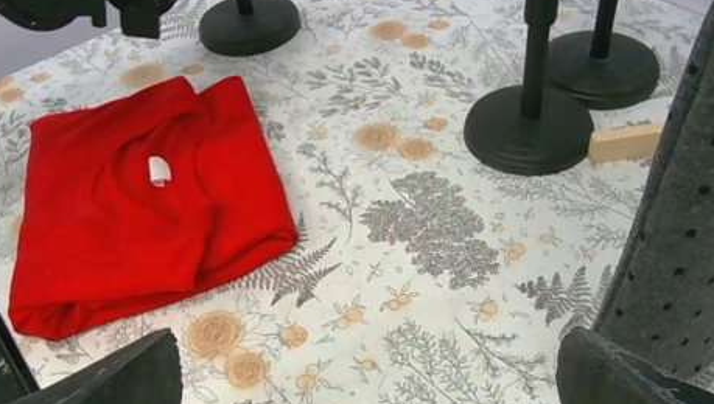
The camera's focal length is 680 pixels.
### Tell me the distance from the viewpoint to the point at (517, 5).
It's roughly 751 mm from the lens.

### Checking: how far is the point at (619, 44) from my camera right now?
The depth is 644 mm.

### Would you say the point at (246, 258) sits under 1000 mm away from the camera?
yes

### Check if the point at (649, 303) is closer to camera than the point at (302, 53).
yes

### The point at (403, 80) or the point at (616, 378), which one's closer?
the point at (616, 378)

